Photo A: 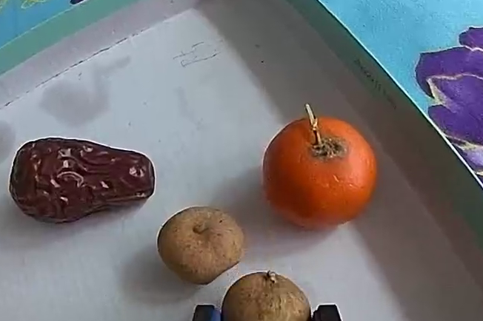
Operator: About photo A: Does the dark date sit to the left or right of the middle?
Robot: Left.
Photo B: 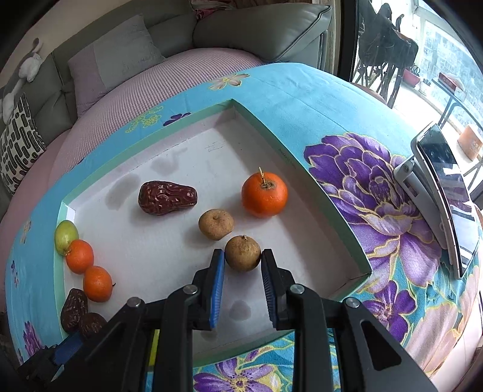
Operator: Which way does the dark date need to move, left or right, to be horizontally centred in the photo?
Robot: Right.
